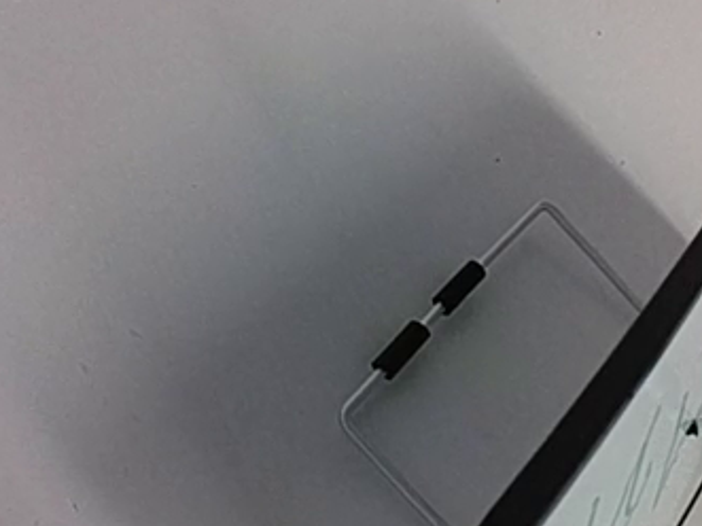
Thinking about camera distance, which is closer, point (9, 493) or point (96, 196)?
point (9, 493)

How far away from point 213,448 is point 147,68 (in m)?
0.193

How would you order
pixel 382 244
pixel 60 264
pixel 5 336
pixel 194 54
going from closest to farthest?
pixel 5 336 < pixel 60 264 < pixel 382 244 < pixel 194 54

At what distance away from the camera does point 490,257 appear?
34.1 centimetres

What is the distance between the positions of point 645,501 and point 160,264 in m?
0.223

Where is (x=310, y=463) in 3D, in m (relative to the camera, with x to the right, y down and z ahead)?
(-0.017, 0.078, 0.277)

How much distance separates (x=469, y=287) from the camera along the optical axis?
0.326 metres

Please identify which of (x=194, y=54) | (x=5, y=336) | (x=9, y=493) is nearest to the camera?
(x=9, y=493)

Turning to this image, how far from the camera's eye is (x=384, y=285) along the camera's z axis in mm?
321

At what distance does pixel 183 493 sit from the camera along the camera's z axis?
0.261 metres

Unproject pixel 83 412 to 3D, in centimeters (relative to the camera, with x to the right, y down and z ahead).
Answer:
(-10.6, 5.7, 26.7)

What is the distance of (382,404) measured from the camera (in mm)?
295

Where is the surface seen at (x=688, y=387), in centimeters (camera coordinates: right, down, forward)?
(6.3, 2.3, 12.4)

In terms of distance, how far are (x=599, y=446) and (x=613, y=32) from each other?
432 millimetres

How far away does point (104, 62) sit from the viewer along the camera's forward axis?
346 millimetres

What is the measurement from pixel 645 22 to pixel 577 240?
0.218 metres

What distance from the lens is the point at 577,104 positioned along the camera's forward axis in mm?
407

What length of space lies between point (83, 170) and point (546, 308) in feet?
0.741

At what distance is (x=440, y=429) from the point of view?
0.969 ft

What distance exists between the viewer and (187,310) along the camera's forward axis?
296 millimetres

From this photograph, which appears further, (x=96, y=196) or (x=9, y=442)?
(x=96, y=196)

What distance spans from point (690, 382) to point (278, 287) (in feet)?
0.683

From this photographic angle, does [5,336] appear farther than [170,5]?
No
